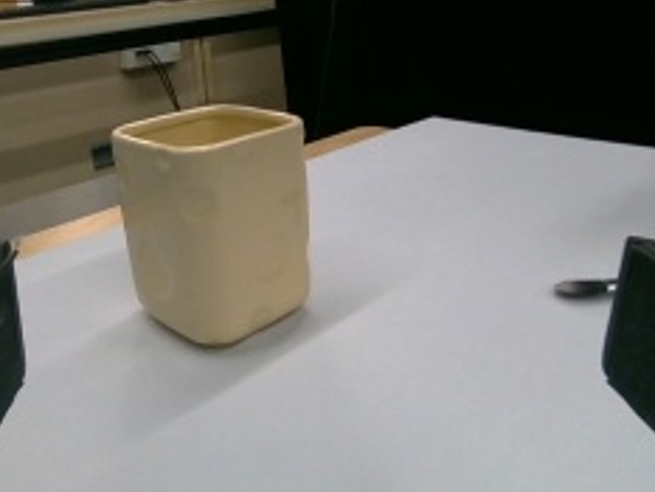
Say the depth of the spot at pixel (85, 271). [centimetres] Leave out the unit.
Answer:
40.5
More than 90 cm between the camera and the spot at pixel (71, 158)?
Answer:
yes
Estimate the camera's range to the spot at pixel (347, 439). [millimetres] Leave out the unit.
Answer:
257
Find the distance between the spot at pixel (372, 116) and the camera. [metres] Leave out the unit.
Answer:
1.665
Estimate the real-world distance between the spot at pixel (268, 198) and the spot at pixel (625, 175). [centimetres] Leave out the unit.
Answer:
37.1
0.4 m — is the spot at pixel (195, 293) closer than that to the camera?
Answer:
yes
